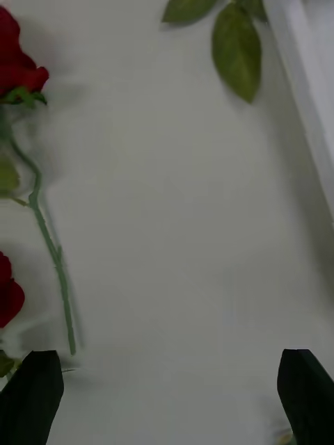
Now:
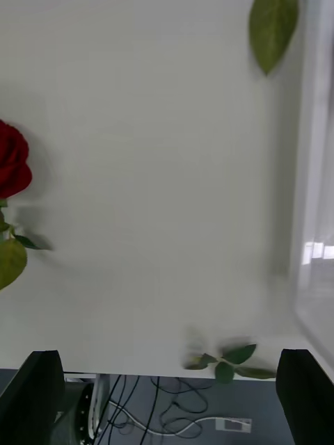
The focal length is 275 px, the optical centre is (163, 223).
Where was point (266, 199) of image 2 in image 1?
[294, 227]
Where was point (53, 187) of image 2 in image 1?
[55, 295]
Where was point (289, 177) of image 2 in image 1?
[310, 196]
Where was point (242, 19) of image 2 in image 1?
[206, 58]
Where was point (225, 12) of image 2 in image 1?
[186, 58]
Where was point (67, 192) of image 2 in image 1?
[73, 296]
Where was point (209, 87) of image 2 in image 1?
[194, 134]
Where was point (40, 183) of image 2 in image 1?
[38, 296]
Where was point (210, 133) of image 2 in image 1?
[211, 179]
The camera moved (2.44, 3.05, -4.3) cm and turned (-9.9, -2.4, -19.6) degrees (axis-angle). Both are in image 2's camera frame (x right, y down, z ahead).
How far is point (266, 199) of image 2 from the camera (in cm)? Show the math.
Same point in image 1: (294, 227)
Lens distortion: small
Corrected for the turn = (294, 227) rotated by (9.9, 2.4, 19.6) degrees = (307, 227)
Disparity in x = 307 − 266 = 41 px
Pixels from centre = 307 − 163 = 144 px
Depth = (focal length × move right − pixels from centre × move ahead) ÷ disparity = (275 × 2.44 − 144 × (-4.3)) ÷ 41 = (671 − (-619.2)) ÷ 41 = 1290.2 ÷ 41 = 31.5 cm
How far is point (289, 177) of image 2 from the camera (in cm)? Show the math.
Same point in image 1: (310, 196)
Lens distortion: small
Corrected for the turn = (310, 196) rotated by (9.9, 2.4, 19.6) degrees = (336, 202)
Disparity in x = 336 − 289 = 47 px
Pixels from centre = 336 − 163 = 173 px
Depth = (focal length × move right − pixels from centre × move ahead) ÷ disparity = (275 × 2.44 − 173 × (-4.3)) ÷ 47 = (671 − (-743.9)) ÷ 47 = 1414.9 ÷ 47 = 30.1 cm
